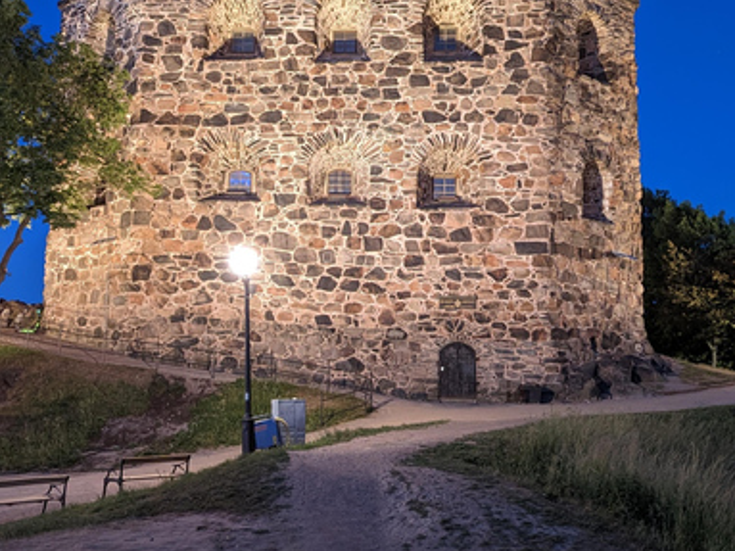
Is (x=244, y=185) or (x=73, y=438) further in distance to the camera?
(x=244, y=185)

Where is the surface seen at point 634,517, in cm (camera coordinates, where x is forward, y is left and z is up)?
(988, -289, -263)

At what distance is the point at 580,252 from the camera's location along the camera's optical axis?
26112 mm

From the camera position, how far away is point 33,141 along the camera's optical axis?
23.1m

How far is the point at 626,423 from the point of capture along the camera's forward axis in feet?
50.9

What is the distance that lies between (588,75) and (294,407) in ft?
50.9

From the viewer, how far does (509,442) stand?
44.0ft

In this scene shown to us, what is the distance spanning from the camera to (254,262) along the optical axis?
1710 centimetres

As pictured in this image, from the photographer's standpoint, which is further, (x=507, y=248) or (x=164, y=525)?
(x=507, y=248)

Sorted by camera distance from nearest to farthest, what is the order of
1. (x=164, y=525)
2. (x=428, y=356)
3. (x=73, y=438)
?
(x=164, y=525)
(x=73, y=438)
(x=428, y=356)

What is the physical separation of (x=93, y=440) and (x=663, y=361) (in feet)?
57.3

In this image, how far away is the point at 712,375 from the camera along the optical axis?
1120 inches

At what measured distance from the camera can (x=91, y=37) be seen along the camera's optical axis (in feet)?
91.7

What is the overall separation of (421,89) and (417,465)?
50.8 ft

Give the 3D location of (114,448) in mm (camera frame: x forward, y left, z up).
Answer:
(20192, 5848, -3976)

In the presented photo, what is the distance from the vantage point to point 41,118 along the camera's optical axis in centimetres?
2204

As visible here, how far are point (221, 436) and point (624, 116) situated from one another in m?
16.7

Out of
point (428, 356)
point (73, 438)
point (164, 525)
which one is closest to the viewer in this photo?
point (164, 525)

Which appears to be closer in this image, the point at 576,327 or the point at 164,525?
the point at 164,525

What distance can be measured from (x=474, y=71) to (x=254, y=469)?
1646cm

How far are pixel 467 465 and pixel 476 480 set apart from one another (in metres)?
0.99

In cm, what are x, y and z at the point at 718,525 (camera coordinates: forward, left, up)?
(914, -351, -249)

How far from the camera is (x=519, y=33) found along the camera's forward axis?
2560 centimetres
